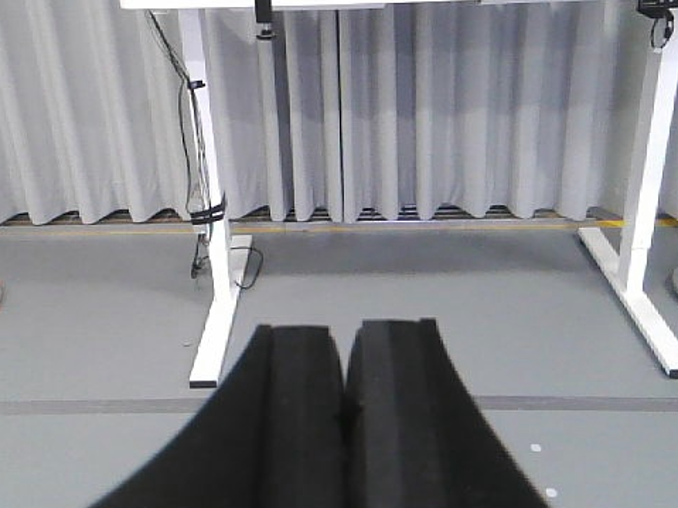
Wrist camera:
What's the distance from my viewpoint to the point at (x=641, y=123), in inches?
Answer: Roughly 63.1 in.
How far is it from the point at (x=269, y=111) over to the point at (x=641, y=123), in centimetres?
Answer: My estimate is 100.0 cm.
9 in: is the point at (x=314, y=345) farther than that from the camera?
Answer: no
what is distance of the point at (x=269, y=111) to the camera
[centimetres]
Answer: Maybe 201.7 cm.
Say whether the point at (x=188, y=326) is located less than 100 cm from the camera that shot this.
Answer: no
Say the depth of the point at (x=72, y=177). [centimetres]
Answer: Somewhere near 217.7 cm.
